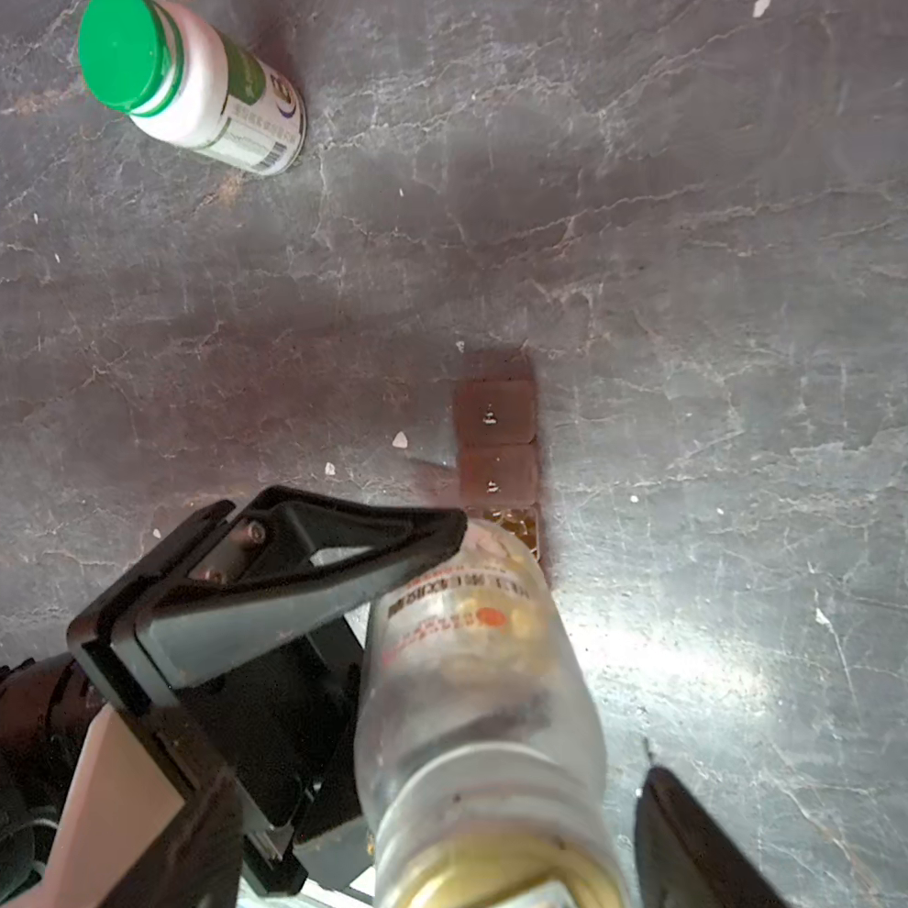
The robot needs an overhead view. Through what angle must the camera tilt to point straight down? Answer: about 21 degrees
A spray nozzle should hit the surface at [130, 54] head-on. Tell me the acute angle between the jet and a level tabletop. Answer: about 85 degrees
